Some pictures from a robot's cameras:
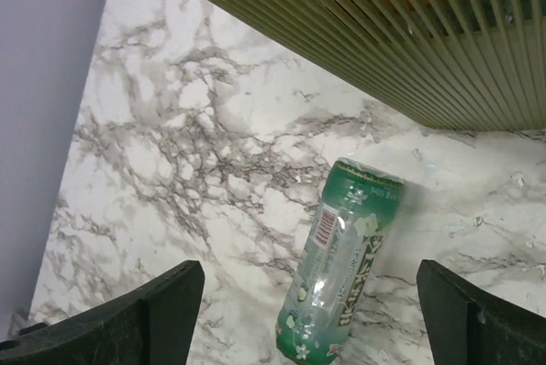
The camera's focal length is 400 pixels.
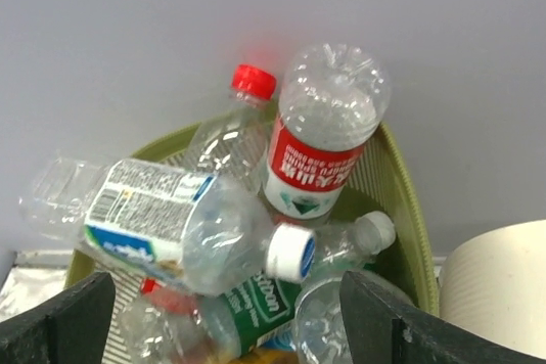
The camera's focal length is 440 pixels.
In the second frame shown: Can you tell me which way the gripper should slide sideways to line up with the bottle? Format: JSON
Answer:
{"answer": "left"}
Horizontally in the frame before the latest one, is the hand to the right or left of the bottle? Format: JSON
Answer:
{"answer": "left"}
